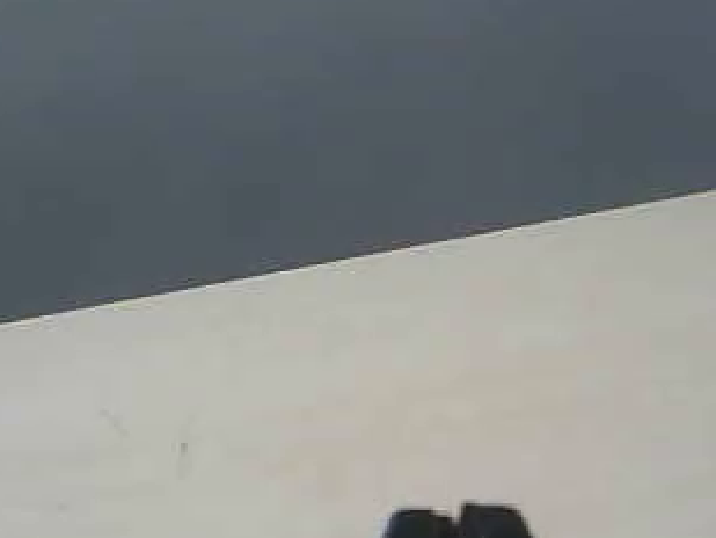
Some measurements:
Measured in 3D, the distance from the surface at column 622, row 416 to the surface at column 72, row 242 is 22.0 inches.
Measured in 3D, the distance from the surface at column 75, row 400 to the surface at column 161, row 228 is 14.0 inches.
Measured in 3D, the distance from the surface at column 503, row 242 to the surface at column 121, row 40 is 14.4 inches.
